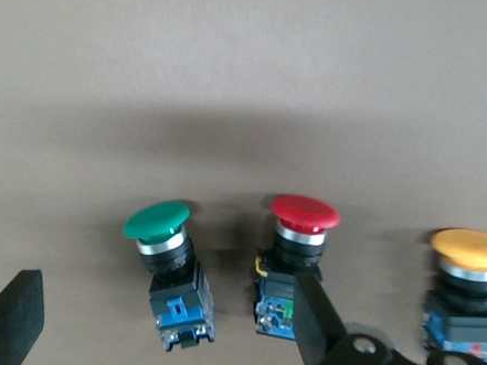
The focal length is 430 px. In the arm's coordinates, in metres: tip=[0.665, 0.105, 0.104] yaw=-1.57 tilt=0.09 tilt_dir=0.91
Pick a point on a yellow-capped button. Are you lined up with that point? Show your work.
Yellow-capped button: pixel (474, 250)
Going straight down, the gripper lands at: (193, 213)
Offset right in the image ~ 0.158 m
Offset up in the image ~ -0.015 m
Image right, in the arm's axes = (cos(yaw), sin(yaw)) = (cos(-1.57), sin(-1.57)) = (0.001, -1.000)
Image up, in the arm's axes = (-sin(yaw), cos(yaw)) = (1.000, 0.001)
Move = offset right * image right + offset up * image up = 0.158 * (0.001, -1.000) + (-0.015) * (1.000, 0.001) = (-0.015, -0.158) m
Goal = tip + move = (0.665, 0.105) + (-0.015, -0.158) = (0.650, -0.053) m
Distance to move = sqrt((-0.015)**2 + (-0.158)**2) = 0.159 m
Lined up (within 0.02 m)? 0.159 >= 0.02, so no
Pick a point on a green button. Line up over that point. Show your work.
Green button: pixel (151, 225)
Going straight down, the gripper lands at: (193, 213)
Offset right in the image ~ -0.020 m
Offset up in the image ~ 0.002 m
Image right, in the arm's axes = (cos(yaw), sin(yaw)) = (cos(-1.57), sin(-1.57)) = (0.001, -1.000)
Image up, in the arm's axes = (-sin(yaw), cos(yaw)) = (1.000, 0.001)
Move = offset right * image right + offset up * image up = -0.020 * (0.001, -1.000) + 0.002 * (1.000, 0.001) = (0.002, 0.020) m
Goal = tip + move = (0.665, 0.105) + (0.002, 0.020) = (0.667, 0.125) m
Distance to move = sqrt(0.002**2 + 0.020**2) = 0.02010 m
Lined up before the move (within 0.02 m)? 0.02010 >= 0.02, so no
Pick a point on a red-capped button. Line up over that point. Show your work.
Red-capped button: pixel (309, 215)
Going straight down, the gripper lands at: (193, 213)
Offset right in the image ~ 0.067 m
Offset up in the image ~ 0.005 m
Image right, in the arm's axes = (cos(yaw), sin(yaw)) = (cos(-1.57), sin(-1.57)) = (0.001, -1.000)
Image up, in the arm's axes = (-sin(yaw), cos(yaw)) = (1.000, 0.001)
Move = offset right * image right + offset up * image up = 0.067 * (0.001, -1.000) + 0.005 * (1.000, 0.001) = (0.005, -0.067) m
Goal = tip + move = (0.665, 0.105) + (0.005, -0.067) = (0.670, 0.038) m
Distance to move = sqrt(0.005**2 + (-0.067)**2) = 0.067 m
Lined up before the move (within 0.02 m)? 0.067 >= 0.02, so no
